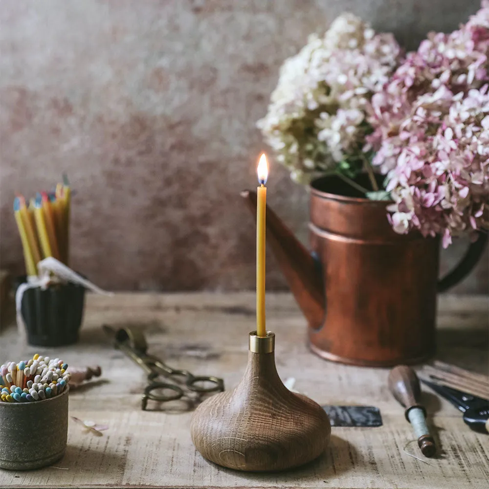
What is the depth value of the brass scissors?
Around 1147 mm.
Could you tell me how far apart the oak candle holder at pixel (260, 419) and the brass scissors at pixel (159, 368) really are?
Just about 227 mm.
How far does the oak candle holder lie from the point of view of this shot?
945 mm, roughly.
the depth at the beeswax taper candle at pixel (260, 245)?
916 mm from the camera.
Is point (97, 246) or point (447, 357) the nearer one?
Point (447, 357) is closer.
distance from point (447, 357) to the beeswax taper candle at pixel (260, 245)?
I get 369 mm.
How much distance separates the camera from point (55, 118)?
1358 mm from the camera.
